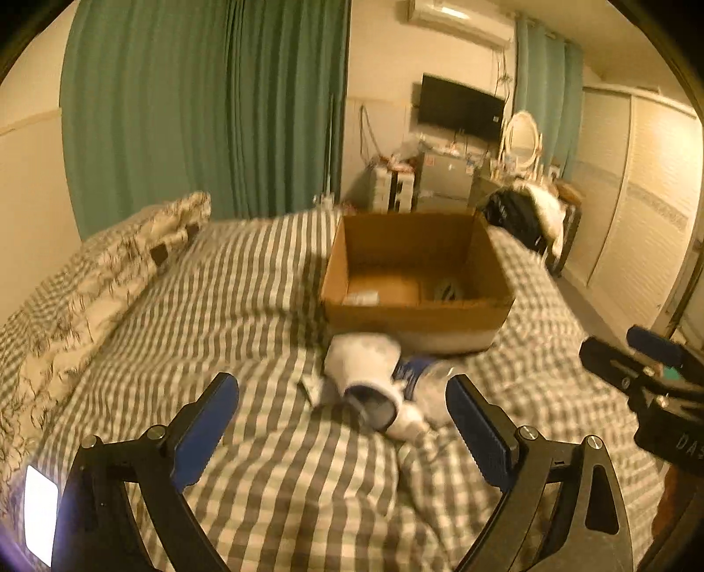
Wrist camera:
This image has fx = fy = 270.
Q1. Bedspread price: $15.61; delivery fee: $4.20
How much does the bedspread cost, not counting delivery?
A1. The bedspread costs $15.61.

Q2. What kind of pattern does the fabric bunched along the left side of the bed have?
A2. It has a floral or leafy pattern on a pale background.

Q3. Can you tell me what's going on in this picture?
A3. A pair of gripper arms reaches over a bed that holds an open box and a few white and blue items, in a bedroom with a wall-mounted screen and long curtains.

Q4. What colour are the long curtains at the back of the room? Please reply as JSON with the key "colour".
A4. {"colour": "green"}

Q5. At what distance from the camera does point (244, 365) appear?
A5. approximately 0.263 meters

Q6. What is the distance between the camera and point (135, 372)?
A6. approximately 0.281 meters

